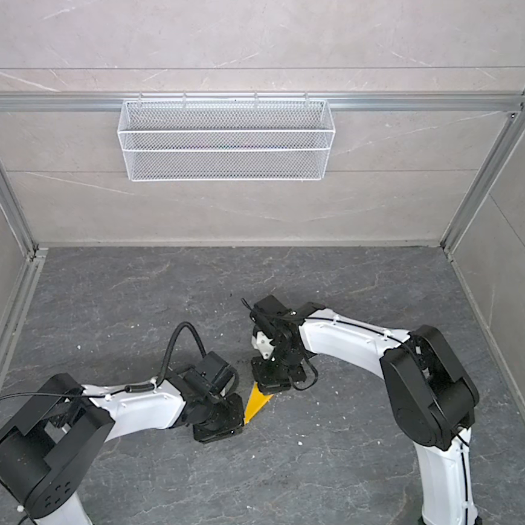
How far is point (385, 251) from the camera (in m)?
1.230
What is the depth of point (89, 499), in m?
0.815
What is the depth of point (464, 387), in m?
0.556
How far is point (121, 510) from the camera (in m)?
0.804
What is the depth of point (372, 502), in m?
0.811
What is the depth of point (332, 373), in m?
0.984
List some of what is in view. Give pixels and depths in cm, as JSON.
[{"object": "aluminium corner frame post", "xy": [35, 255], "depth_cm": 124.9}]
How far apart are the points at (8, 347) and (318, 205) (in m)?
0.856
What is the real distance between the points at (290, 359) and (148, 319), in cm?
40.7
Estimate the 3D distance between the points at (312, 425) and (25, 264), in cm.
90.1
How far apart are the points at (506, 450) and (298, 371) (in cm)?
44.1
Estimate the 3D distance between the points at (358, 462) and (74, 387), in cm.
60.8
